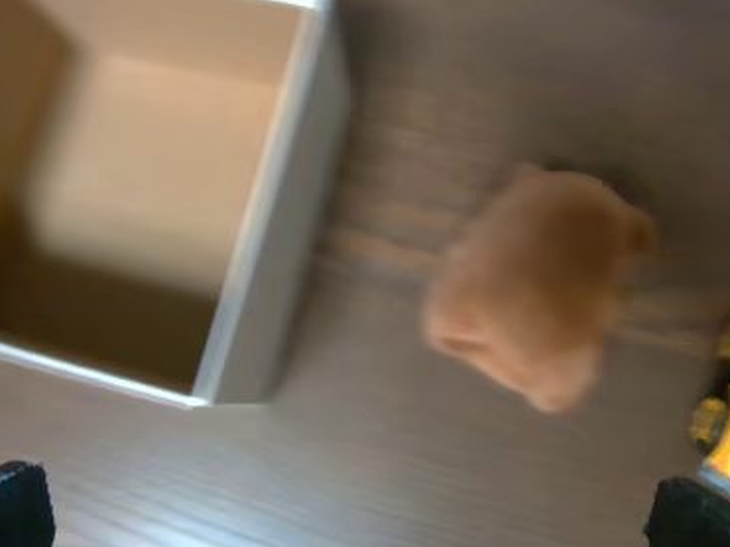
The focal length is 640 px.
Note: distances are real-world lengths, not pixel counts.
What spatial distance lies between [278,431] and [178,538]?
0.08m

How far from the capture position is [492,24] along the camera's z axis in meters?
0.38

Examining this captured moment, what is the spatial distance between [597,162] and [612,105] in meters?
0.04

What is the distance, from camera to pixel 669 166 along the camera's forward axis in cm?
35.6

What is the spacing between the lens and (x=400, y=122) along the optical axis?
374 millimetres

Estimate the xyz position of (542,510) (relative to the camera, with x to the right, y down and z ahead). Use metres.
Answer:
(0.089, 0.120, 0.323)

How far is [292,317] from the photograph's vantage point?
1.160ft

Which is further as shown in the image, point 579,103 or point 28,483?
point 579,103

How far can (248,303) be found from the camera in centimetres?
27.2

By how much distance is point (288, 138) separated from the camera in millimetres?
273

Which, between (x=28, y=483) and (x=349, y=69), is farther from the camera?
(x=349, y=69)

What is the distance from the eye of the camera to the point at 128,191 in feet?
1.24

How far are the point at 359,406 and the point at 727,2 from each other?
311 mm

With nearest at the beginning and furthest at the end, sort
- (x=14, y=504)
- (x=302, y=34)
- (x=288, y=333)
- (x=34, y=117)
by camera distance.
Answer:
(x=14, y=504), (x=302, y=34), (x=288, y=333), (x=34, y=117)

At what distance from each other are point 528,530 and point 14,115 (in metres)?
0.36

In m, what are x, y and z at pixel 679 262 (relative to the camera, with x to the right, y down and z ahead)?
(0.167, -0.006, 0.344)

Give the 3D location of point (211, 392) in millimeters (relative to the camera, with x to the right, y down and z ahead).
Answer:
(-61, 47, 251)

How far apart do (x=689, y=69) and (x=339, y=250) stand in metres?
0.22

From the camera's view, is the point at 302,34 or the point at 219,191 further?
the point at 219,191

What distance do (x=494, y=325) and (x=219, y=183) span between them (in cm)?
18.7

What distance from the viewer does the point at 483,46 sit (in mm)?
380

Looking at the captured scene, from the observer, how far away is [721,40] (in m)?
0.37

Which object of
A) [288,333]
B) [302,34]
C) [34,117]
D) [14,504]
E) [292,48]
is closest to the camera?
[14,504]
